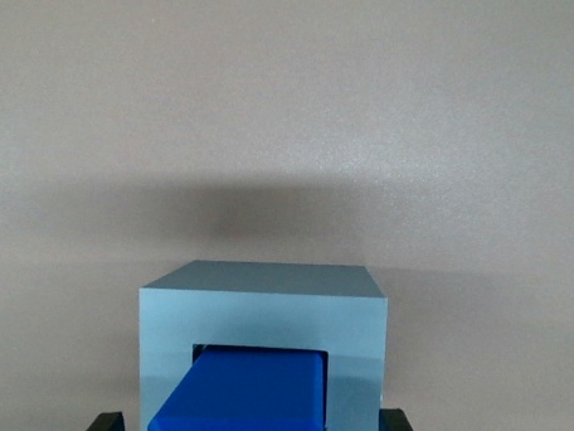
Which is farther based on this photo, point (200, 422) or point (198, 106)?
point (198, 106)

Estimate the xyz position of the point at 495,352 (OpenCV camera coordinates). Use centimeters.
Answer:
(10.9, 7.2, 25.0)

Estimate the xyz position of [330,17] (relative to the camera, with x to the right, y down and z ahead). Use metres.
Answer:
(0.022, -0.101, 0.252)

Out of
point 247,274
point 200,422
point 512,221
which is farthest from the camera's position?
point 512,221

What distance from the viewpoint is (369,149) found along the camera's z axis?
252mm

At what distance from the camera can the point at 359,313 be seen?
0.179m

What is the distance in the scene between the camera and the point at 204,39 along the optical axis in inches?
10.07

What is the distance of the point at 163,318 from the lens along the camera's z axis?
0.602 feet

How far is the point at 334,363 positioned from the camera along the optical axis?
17.9 centimetres

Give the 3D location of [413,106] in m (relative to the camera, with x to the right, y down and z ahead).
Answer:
(0.064, -0.055, 0.251)

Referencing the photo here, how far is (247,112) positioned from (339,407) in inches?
5.99

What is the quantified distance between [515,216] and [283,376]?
158mm

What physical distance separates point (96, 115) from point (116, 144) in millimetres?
19

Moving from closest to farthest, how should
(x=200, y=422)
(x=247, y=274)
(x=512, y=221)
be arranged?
1. (x=200, y=422)
2. (x=247, y=274)
3. (x=512, y=221)

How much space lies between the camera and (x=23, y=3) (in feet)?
0.854

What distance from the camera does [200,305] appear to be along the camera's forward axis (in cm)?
18.2

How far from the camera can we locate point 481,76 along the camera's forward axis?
0.249m

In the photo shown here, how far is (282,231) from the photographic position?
25.5 cm

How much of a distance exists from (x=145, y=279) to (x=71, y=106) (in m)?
0.100

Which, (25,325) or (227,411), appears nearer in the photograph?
(227,411)

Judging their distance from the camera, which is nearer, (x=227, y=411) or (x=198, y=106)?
(x=227, y=411)

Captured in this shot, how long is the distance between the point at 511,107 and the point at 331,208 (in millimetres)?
104

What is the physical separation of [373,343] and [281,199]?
10.0 centimetres
